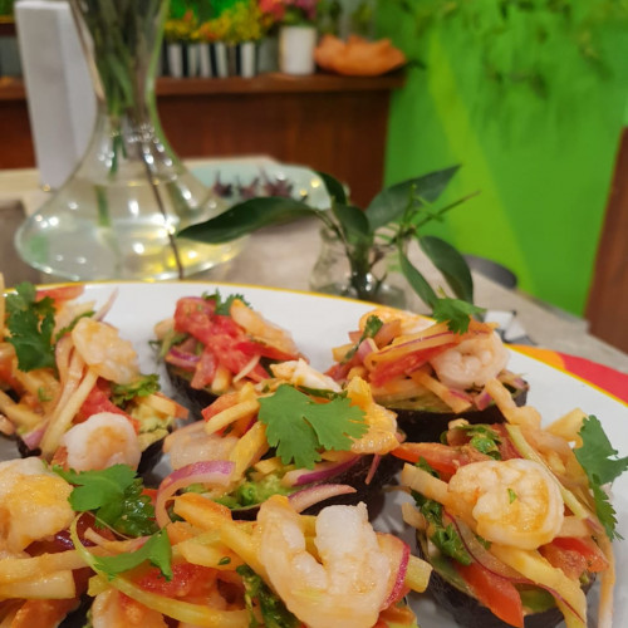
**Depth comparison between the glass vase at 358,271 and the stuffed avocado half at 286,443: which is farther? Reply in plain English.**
Given the glass vase at 358,271 and the stuffed avocado half at 286,443, the farther one from the lens is the glass vase.

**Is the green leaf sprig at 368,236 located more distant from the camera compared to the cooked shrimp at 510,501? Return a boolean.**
true

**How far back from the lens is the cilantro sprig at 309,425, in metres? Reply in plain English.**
The cilantro sprig at 309,425 lies at roughly 0.414 m from the camera.

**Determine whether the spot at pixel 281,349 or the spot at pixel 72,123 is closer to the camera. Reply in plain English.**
Of the spot at pixel 281,349 and the spot at pixel 72,123, the camera is closer to the spot at pixel 281,349.

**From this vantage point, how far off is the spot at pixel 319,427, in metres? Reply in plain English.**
The spot at pixel 319,427 appears at a camera distance of 0.411 m.

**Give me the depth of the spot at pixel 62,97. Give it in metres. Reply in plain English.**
The z-distance from the camera to the spot at pixel 62,97 is 0.784 m.

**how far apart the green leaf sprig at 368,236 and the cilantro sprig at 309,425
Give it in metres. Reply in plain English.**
The green leaf sprig at 368,236 and the cilantro sprig at 309,425 sit about 0.197 m from each other.

